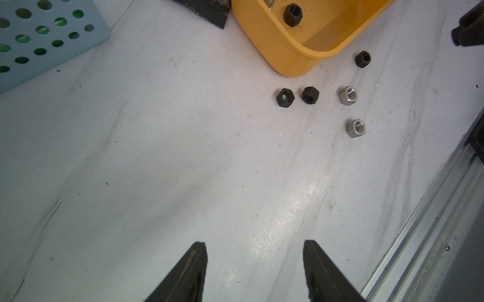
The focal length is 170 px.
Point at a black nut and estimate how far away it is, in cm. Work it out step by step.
Pixel: (284, 98)
Endpoints: (280, 106), (291, 90)
Size in pixels = √((291 − 280)² + (106 − 90)²) = 19 px
Actual size ≈ 2.5 cm
Depth = focal length × actual size / size in pixels = 170 × 2.5 / 19 = 22.4 cm
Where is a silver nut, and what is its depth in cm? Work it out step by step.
Pixel: (348, 95)
Endpoints: (340, 100), (356, 91)
Size in pixels = √((356 − 340)² + (100 − 91)²) = 18 px
Actual size ≈ 2.8 cm
Depth = focal length × actual size / size in pixels = 170 × 2.8 / 18 = 26.4 cm
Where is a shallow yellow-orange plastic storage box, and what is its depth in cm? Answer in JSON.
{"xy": [293, 48], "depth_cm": 18.0}
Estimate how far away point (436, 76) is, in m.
0.34
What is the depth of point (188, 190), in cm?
18.9
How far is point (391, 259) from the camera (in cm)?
25.5
